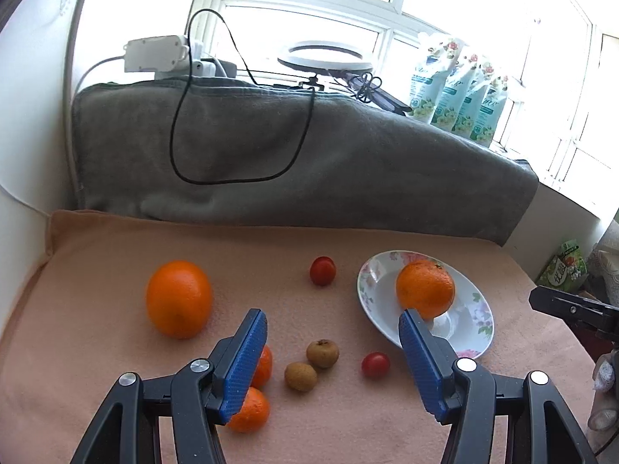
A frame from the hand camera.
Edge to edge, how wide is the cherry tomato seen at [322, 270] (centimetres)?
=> 3.0
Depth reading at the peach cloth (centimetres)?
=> 17.4
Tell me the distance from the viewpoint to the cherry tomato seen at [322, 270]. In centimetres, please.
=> 29.7
